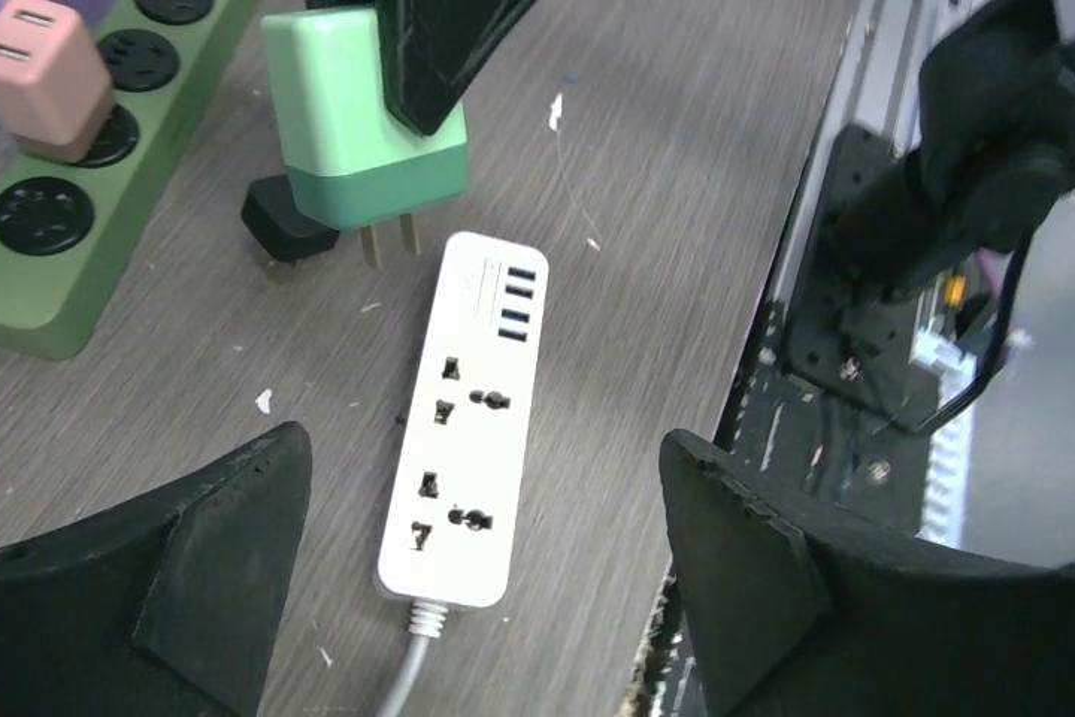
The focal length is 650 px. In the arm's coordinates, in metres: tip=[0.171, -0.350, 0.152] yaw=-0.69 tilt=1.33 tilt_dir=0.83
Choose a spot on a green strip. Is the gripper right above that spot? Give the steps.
Green strip: pixel (26, 302)
Spot straight below the gripper: (428, 529)
Offset right in the picture ~ -0.156 m
Offset up in the picture ~ 0.076 m
Picture right, in the arm's axes = (cos(yaw), sin(yaw)) = (cos(-0.69), sin(-0.69)) = (0.771, -0.637)
Picture up, in the arm's axes = (-sin(yaw), cos(yaw)) = (0.637, 0.771)
Move = offset right * picture right + offset up * picture up = -0.156 * (0.771, -0.637) + 0.076 * (0.637, 0.771) = (-0.072, 0.158) m
Goal = tip + move = (0.171, -0.350) + (-0.072, 0.158) = (0.099, -0.192) m
Length of the move = sqrt((-0.072)**2 + 0.158**2) = 0.174 m
Lined up (within 0.02 m)? 0.174 >= 0.02, so no
